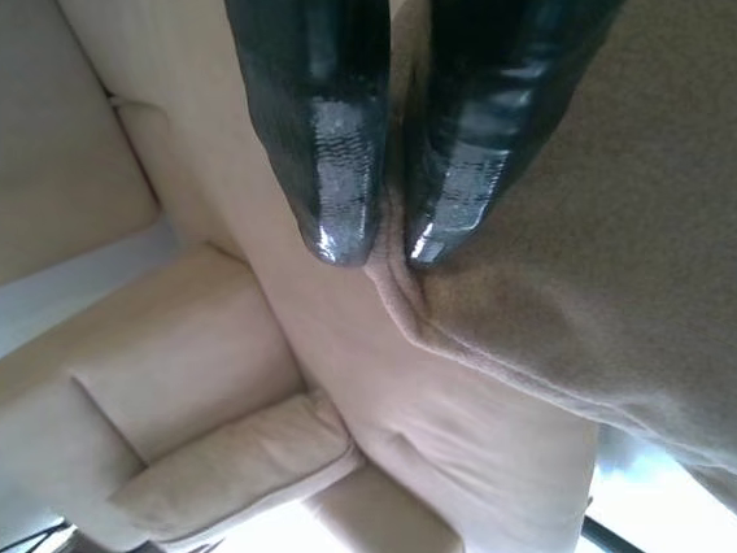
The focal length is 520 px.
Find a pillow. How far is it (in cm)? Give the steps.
Location: (288, 451)
Endpoints: (131, 519), (343, 427)
Span in pixels = √((343 − 131)² + (519 − 427)²) = 231 px
Physical span ≈ 44.2 cm
Distance from the camera = focal length × physical span ÷ span in pixels = 520 × 44.2 ÷ 231 = 99.5 cm
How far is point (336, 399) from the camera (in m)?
0.996
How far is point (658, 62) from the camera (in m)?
0.087
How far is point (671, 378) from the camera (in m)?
0.105
